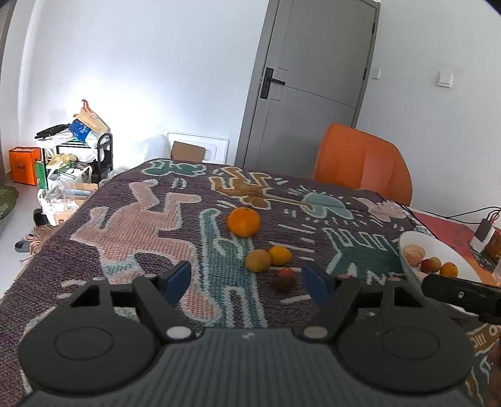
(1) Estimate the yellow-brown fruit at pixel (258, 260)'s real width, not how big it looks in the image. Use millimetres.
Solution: 28
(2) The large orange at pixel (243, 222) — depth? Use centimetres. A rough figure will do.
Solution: 29
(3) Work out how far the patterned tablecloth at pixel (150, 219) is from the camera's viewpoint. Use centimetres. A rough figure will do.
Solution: 29
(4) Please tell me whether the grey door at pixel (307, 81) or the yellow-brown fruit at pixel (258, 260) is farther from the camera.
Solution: grey door
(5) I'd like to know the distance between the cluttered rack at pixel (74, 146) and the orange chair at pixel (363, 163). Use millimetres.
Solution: 1873
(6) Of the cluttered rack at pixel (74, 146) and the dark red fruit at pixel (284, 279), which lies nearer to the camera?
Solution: dark red fruit
